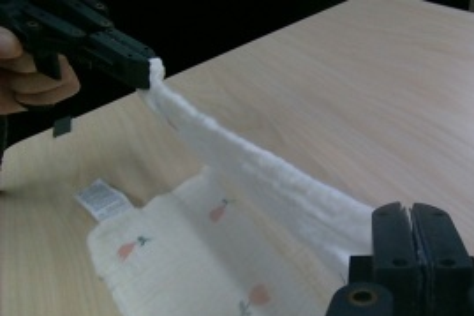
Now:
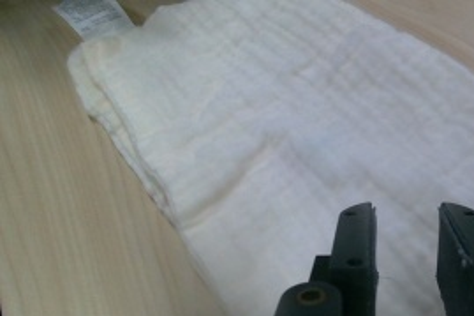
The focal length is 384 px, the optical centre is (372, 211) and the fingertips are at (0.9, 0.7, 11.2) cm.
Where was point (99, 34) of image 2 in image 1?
[111, 217]
